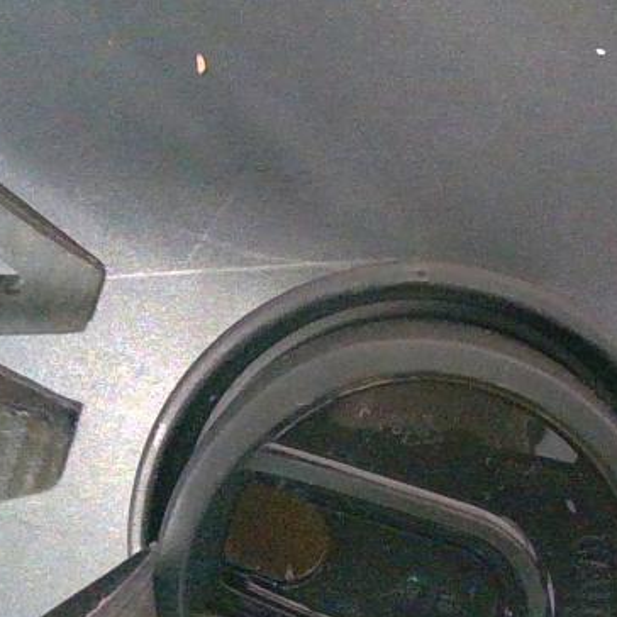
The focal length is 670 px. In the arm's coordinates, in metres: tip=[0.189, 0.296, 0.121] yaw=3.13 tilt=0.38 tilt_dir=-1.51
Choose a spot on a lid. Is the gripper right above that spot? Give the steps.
Lid: at (407, 534)
Going straight down, the gripper lands at: (419, 582)
Gap right in the picture: about -0.001 m
Gap up in the picture: about 0.010 m
Picture right, in the arm's axes = (cos(yaw), sin(yaw)) = (cos(3.13), sin(3.13)) = (-1.000, 0.012)
Picture up, in the arm's axes = (-sin(yaw), cos(yaw)) = (-0.012, -1.000)
Move = gap right * picture right + gap up * picture up = -0.001 * (-1.000, 0.012) + 0.010 * (-0.012, -1.000) = (0.001, -0.010) m
Target = tip + move = (0.189, 0.296) + (0.001, -0.010) = (0.190, 0.286) m
Length of the move = sqrt(0.001^2 + (-0.010)^2) = 0.010 m
Lined up (within 0.02 m)? 0.010 < 0.02, so yes
